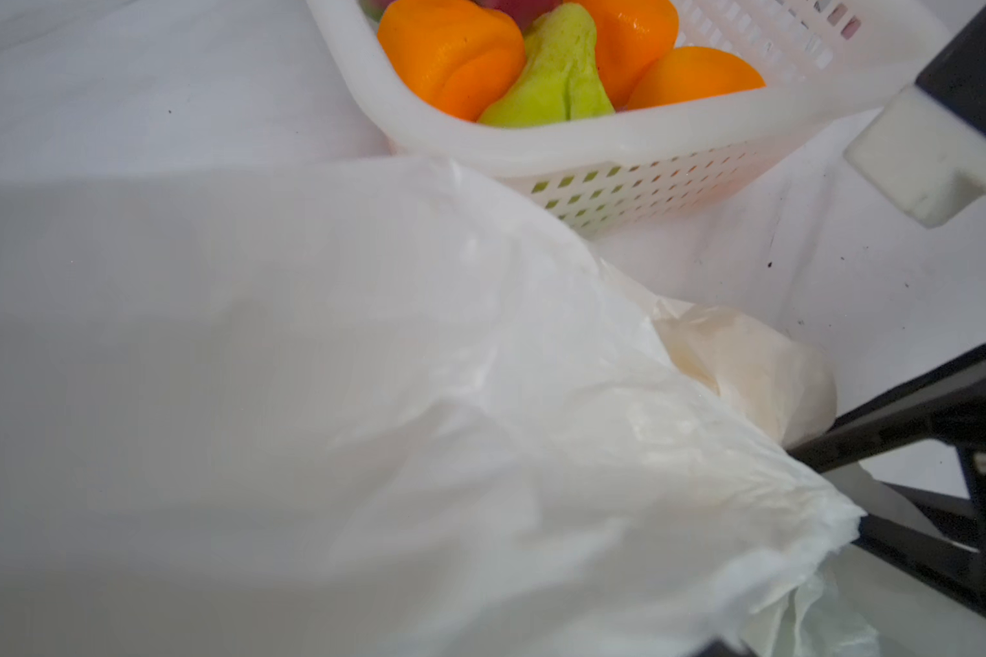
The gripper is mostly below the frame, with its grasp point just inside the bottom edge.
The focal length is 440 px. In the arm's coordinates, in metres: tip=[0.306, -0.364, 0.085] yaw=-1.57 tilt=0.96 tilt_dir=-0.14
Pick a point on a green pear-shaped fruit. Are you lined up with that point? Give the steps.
Green pear-shaped fruit: pixel (558, 89)
Where the gripper would land if it went straight down: (472, 617)
Offset right in the picture ≈ 0.020 m
Offset up in the picture ≈ 0.181 m
Picture right, in the arm's axes = (cos(yaw), sin(yaw)) = (cos(-1.57), sin(-1.57)) = (0.001, -1.000)
Picture up, in the arm's axes = (-sin(yaw), cos(yaw)) = (1.000, 0.001)
Move = offset right * picture right + offset up * picture up = 0.020 * (0.001, -1.000) + 0.181 * (1.000, 0.001) = (0.181, -0.020) m
Goal = tip + move = (0.306, -0.364) + (0.181, -0.020) = (0.487, -0.384) m
Length of the move = sqrt(0.181^2 + (-0.020)^2) = 0.182 m
Lined up (within 0.02 m)? 0.182 >= 0.02, so no
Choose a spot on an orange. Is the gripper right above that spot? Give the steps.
Orange: pixel (454, 48)
Where the gripper would land if it went straight down: (472, 617)
Offset right in the picture ≈ -0.023 m
Offset up in the picture ≈ 0.201 m
Picture right, in the arm's axes = (cos(yaw), sin(yaw)) = (cos(-1.57), sin(-1.57)) = (0.001, -1.000)
Picture up, in the arm's axes = (-sin(yaw), cos(yaw)) = (1.000, 0.001)
Move = offset right * picture right + offset up * picture up = -0.023 * (0.001, -1.000) + 0.201 * (1.000, 0.001) = (0.201, 0.023) m
Goal = tip + move = (0.306, -0.364) + (0.201, 0.023) = (0.507, -0.341) m
Length of the move = sqrt(0.201^2 + 0.023^2) = 0.202 m
Lined up (within 0.02 m)? 0.202 >= 0.02, so no
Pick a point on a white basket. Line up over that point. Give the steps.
White basket: pixel (834, 48)
Where the gripper would land if it went straight down: (472, 617)
Offset right in the picture ≈ 0.166 m
Offset up in the picture ≈ 0.238 m
Picture right, in the arm's axes = (cos(yaw), sin(yaw)) = (cos(-1.57), sin(-1.57)) = (0.001, -1.000)
Picture up, in the arm's axes = (-sin(yaw), cos(yaw)) = (1.000, 0.001)
Move = offset right * picture right + offset up * picture up = 0.166 * (0.001, -1.000) + 0.238 * (1.000, 0.001) = (0.238, -0.166) m
Goal = tip + move = (0.306, -0.364) + (0.238, -0.166) = (0.544, -0.530) m
Length of the move = sqrt(0.238^2 + (-0.166)^2) = 0.290 m
Lined up before the move (within 0.02 m)? 0.290 >= 0.02, so no
